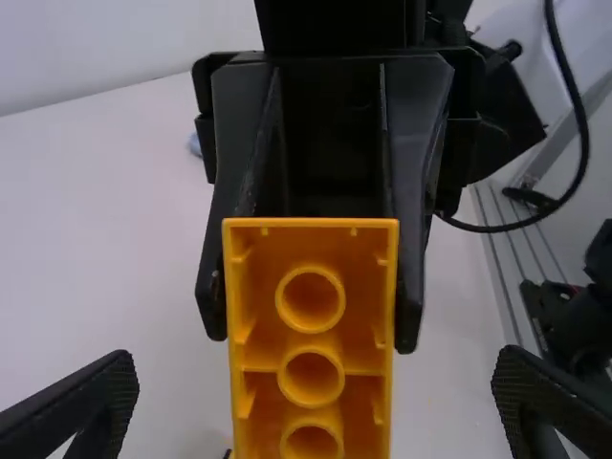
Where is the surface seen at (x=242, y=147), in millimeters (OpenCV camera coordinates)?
(-18, -22, 95)

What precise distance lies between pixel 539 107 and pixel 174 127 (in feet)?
1.706

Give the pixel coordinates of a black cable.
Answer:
[582, 161]

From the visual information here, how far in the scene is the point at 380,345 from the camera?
72 millimetres

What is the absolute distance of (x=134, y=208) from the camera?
1.325ft

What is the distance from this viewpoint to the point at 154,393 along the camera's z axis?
0.262m

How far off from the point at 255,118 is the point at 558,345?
0.433 m

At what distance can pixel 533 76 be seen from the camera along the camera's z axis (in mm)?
197

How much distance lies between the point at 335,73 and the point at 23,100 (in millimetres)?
552

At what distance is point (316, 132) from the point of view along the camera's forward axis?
0.432 ft

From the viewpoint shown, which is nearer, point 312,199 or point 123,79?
point 312,199

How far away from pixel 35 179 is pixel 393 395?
1.371 ft

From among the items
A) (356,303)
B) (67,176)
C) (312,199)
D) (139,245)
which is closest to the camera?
(356,303)

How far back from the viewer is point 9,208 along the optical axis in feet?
1.123

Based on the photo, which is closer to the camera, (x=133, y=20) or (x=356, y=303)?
(x=356, y=303)

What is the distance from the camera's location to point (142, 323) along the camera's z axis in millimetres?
301

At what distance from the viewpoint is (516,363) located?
0.278 feet

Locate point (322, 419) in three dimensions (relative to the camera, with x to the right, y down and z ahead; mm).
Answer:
(2, 38, 75)
